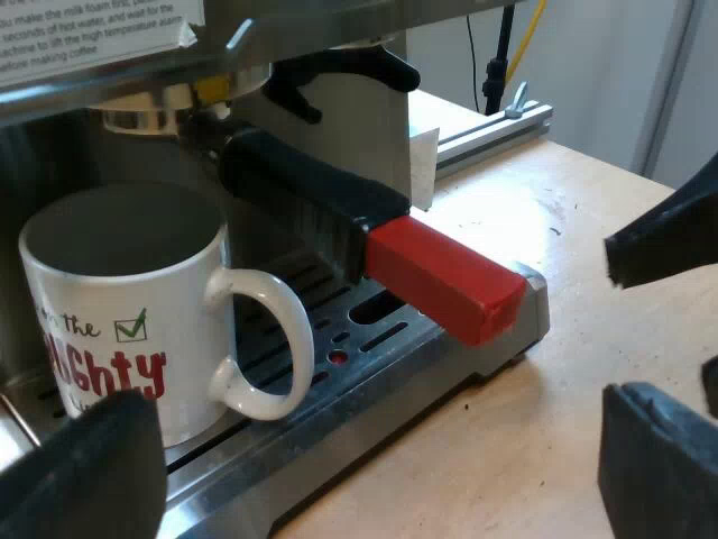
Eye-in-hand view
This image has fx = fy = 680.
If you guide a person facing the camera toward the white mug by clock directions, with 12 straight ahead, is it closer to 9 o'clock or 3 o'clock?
3 o'clock.
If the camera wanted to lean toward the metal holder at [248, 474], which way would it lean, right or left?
Left.
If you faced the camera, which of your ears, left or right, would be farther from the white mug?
Left.
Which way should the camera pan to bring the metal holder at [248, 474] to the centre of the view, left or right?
Left.
